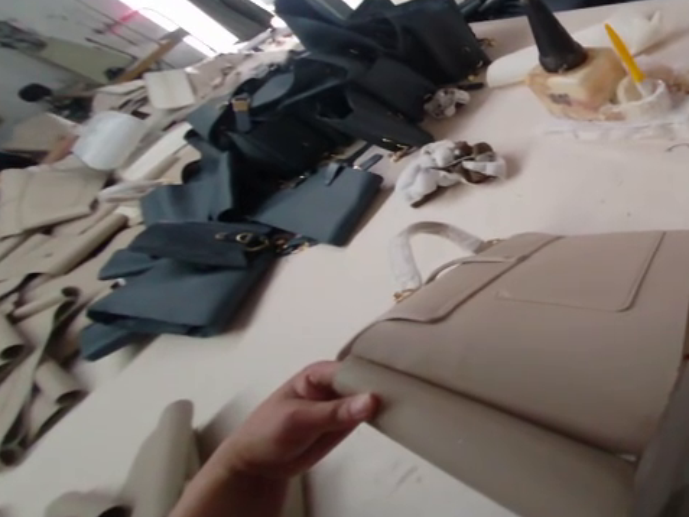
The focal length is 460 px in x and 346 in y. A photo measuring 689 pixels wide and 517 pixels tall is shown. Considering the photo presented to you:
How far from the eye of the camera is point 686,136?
18.36 inches

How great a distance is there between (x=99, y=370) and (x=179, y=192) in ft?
1.42

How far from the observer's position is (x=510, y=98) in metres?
0.76

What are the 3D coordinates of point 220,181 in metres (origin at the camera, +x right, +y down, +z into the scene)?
(-0.232, -0.212, 1.092)

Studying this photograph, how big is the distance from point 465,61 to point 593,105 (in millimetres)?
449

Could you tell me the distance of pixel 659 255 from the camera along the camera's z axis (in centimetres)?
33.7

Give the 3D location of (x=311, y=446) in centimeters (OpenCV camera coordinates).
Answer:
(-1.1, 15.3, 36.8)

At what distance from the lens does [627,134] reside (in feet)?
1.77

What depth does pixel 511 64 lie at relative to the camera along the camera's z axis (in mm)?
752

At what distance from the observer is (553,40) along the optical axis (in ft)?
1.65

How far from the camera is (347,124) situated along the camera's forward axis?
0.82 meters

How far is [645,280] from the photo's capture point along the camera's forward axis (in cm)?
30.4

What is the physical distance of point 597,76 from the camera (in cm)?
52.3

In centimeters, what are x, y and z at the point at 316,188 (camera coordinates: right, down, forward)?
(-5.4, -17.4, 96.0)

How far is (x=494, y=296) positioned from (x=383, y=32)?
2.521ft
